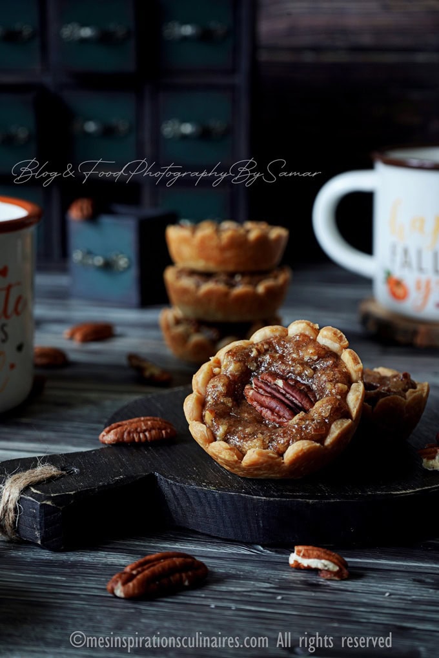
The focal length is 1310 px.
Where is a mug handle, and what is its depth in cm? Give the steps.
Position in the image: (330, 224)
Opposite edges: (340, 174), (344, 266)
Apparent size = sqrt((344 - 340)^2 + (266 - 174)^2) = 92 px
Physical size ≈ 5.0 cm
Distance = focal length * physical size / apparent size = 1310 * 5.0 / 92 = 71.2 cm
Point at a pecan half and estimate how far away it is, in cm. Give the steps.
Position in the image: (158, 576)
Opposite edges: (106, 586), (205, 566)
Apparent size = sqrt((205 - 106)^2 + (586 - 566)^2) = 101 px
Physical size ≈ 3.5 cm
Distance = focal length * physical size / apparent size = 1310 * 3.5 / 101 = 45.4 cm
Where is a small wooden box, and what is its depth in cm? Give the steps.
Position in the image: (120, 256)
Opposite edges: (71, 282), (175, 220)
Apparent size = sqrt((175 - 71)^2 + (282 - 220)^2) = 121 px
Physical size ≈ 7.1 cm
Distance = focal length * physical size / apparent size = 1310 * 7.1 / 121 = 76.9 cm
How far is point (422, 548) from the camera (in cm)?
48.1
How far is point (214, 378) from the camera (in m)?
0.505
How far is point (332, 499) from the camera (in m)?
0.473
